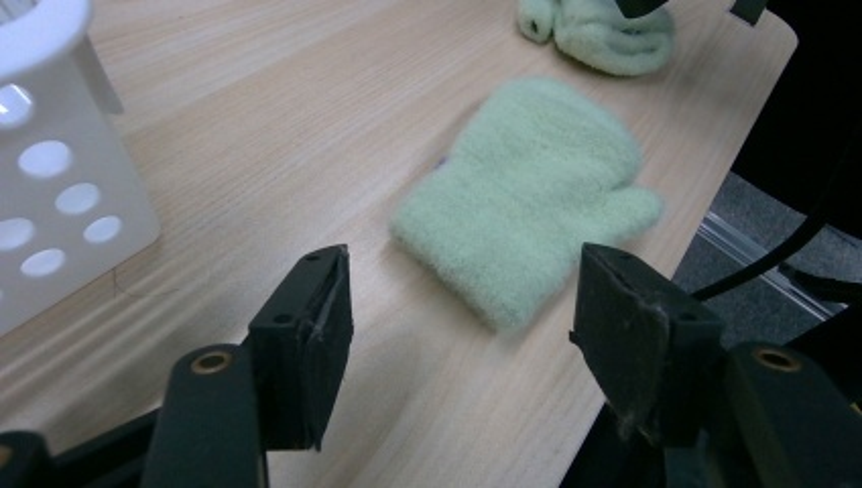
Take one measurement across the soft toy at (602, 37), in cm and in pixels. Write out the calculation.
Physical size ≈ 8.1 cm
Edge pixels: (527, 37), (671, 37)
Size in pixels = 671 - 527 = 144 px
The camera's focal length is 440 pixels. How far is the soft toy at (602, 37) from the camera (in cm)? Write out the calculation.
Depth = focal length · physical size / size in pixels = 440 · 8.1 / 144 = 24.8 cm
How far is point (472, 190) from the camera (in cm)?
15.5
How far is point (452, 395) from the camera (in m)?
0.140
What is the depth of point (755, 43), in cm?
29.7
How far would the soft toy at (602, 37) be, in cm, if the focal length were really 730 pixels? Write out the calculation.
Depth = focal length · physical size / size in pixels = 730 · 8.1 / 144 = 41.1 cm
